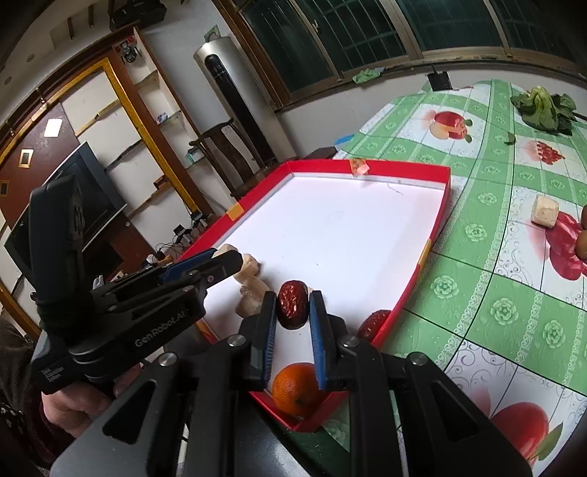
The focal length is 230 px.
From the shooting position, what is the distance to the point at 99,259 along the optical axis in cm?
138.6

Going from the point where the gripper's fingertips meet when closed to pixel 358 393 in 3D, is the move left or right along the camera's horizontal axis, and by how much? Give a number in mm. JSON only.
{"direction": "right", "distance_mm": 19}

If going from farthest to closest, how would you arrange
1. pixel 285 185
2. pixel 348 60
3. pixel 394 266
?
pixel 348 60 > pixel 285 185 > pixel 394 266

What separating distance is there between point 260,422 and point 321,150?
1.553 m

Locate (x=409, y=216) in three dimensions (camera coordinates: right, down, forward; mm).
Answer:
(115, -25, 196)

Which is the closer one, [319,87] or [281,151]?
[319,87]

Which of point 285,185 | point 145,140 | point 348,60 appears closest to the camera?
point 285,185

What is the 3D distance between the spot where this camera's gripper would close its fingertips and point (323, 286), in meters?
0.058

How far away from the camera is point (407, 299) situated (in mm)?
134

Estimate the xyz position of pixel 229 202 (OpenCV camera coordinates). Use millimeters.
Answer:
(-586, -377, 2065)

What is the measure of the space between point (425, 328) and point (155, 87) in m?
2.253

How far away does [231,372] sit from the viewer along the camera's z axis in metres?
0.063

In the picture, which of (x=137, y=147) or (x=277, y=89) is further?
(x=277, y=89)

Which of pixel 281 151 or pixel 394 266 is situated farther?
pixel 281 151

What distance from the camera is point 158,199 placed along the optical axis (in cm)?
167.2

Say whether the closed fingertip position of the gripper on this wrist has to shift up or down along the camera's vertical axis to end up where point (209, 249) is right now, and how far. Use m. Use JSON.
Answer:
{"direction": "up", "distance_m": 0.030}

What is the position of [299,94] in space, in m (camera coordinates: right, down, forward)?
(0.071, -1.279, 1.657)

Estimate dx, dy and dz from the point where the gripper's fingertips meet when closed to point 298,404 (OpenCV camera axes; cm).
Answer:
(0.3, 4.6, -3.6)

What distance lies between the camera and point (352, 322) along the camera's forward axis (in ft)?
0.479

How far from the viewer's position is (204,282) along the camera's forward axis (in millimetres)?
144

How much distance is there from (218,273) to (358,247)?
122 millimetres

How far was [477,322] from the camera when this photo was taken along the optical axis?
0.329 feet

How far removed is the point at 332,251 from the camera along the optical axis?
207 millimetres

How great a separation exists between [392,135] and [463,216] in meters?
0.210

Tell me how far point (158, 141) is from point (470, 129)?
1935mm

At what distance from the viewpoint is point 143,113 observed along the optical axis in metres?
1.317

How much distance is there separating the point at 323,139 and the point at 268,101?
2.057ft
